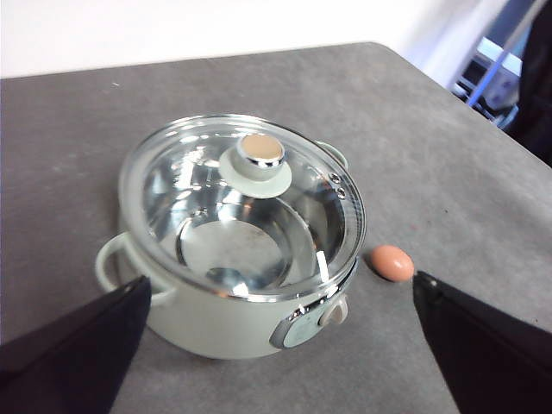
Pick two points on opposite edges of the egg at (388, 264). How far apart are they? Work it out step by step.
Physical size ≈ 4.8 cm
Opposite edges: (378, 276), (402, 249)
Apparent size = √((402 - 378)² + (276 - 249)²) = 36 px
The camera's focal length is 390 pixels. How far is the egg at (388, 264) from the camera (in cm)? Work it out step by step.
Depth = focal length · physical size / apparent size = 390 · 4.8 / 36 = 52.0 cm
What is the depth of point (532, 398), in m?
0.080
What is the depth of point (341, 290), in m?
0.361
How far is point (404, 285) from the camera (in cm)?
53.1
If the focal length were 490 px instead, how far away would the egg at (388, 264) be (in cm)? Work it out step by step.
Depth = focal length · physical size / apparent size = 490 · 4.8 / 36 = 65.3 cm
